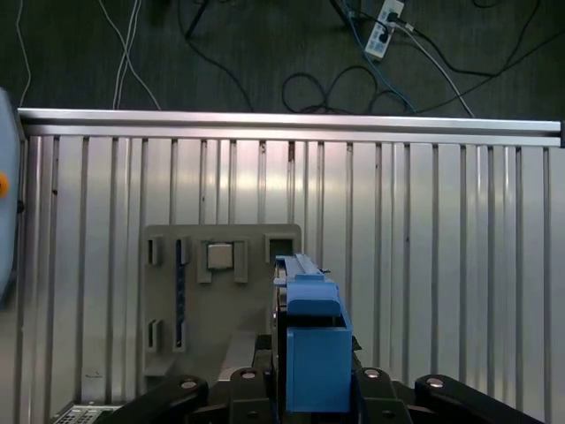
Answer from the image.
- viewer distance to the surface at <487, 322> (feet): 1.6
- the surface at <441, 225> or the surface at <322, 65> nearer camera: surface at <441, 225>
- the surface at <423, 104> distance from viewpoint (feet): 4.4
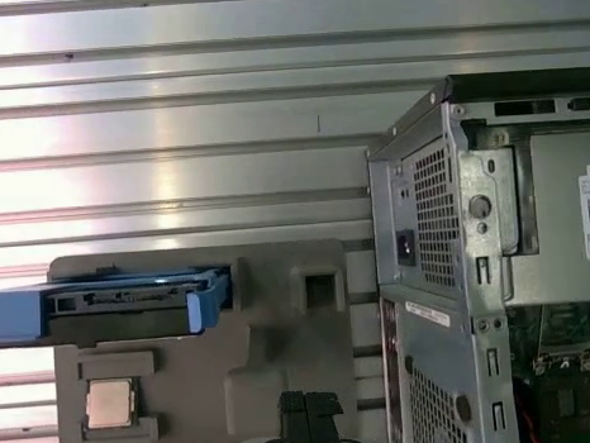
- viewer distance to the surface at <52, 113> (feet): 1.2
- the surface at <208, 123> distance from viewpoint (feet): 1.2
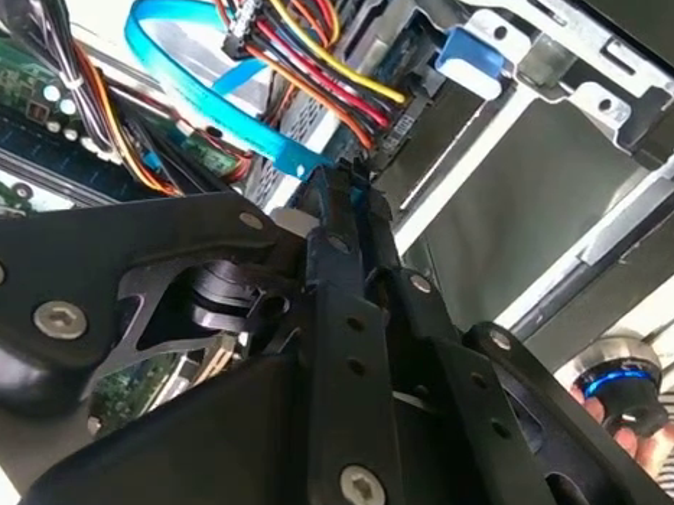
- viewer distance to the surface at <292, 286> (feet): 0.4
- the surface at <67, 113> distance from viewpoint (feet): 0.9
